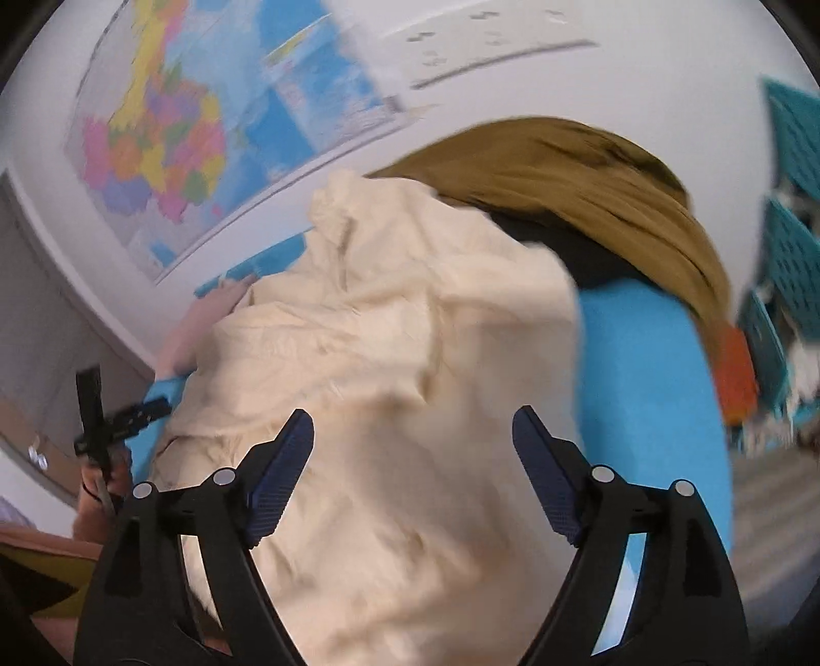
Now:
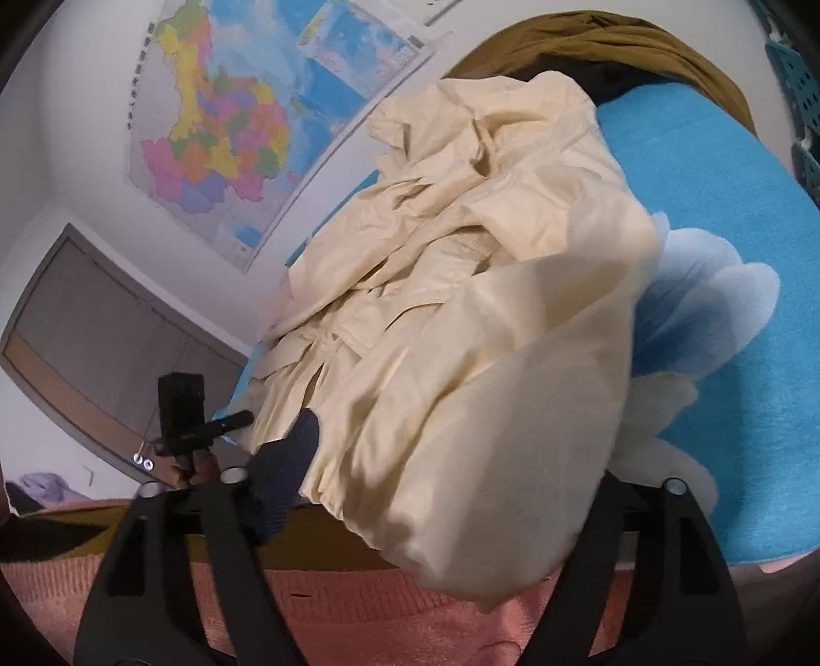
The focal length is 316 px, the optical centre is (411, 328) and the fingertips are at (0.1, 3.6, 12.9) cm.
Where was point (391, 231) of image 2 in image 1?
[309, 385]
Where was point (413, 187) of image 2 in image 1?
[343, 347]
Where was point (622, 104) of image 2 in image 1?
[606, 302]
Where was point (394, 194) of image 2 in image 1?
[320, 340]
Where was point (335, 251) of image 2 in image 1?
[246, 365]
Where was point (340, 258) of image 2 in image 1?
[250, 378]
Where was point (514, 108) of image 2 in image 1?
[488, 300]
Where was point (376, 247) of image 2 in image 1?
[291, 397]
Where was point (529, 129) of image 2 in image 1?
[497, 331]
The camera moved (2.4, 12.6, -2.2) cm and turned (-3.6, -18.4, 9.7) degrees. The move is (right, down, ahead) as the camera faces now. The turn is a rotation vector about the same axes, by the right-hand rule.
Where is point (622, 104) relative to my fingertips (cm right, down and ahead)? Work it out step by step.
Same point in image 1: (606, 302)
Lens distortion: too large to triangulate
Depth ≈ 15.2 cm
Right of the camera ≈ 16.1 cm
Down from the camera ≈ -17.1 cm
Offset = (right, down, depth) − fingertips = (16.1, -17.1, 15.2) − (0.1, 3.6, 12.9) = (16.0, -20.7, 2.3) cm
Between the fingers? no
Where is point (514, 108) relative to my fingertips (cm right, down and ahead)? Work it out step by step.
Same point in image 1: (488, 300)
Lens distortion: too large to triangulate
Depth ≈ 19.7 cm
Right of the camera ≈ 8.2 cm
Down from the camera ≈ -17.5 cm
Offset = (right, down, depth) − fingertips = (8.2, -17.5, 19.7) − (0.1, 3.6, 12.9) = (8.1, -21.1, 6.8) cm
Between the fingers? no
